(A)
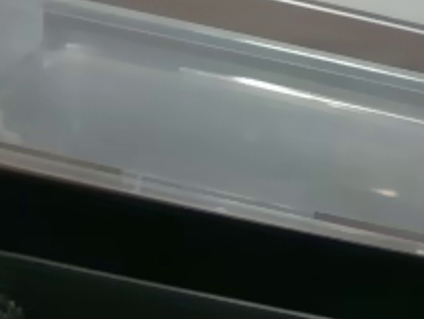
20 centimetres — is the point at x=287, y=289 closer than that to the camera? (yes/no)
No.
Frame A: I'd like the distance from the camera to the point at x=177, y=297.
30.6 centimetres, roughly.
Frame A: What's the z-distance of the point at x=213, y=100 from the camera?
Around 33.3 centimetres.
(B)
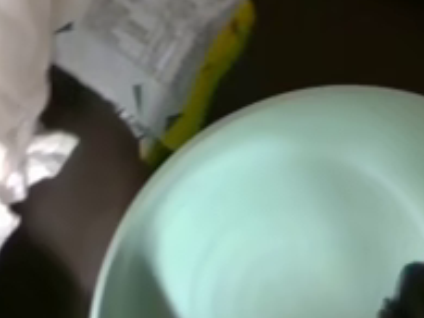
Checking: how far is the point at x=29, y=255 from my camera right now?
Roughly 20.3 centimetres from the viewpoint.
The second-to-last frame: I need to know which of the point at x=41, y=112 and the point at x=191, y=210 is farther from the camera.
Farther: the point at x=41, y=112
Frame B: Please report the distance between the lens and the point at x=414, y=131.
Roughly 18.9 centimetres from the viewpoint.
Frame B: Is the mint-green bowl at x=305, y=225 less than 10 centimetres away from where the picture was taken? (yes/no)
No.
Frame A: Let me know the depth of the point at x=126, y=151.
That's 36.7 centimetres.
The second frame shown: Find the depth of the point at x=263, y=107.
That's 16.6 centimetres.
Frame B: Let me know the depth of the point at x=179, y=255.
Maybe 21.0 centimetres.
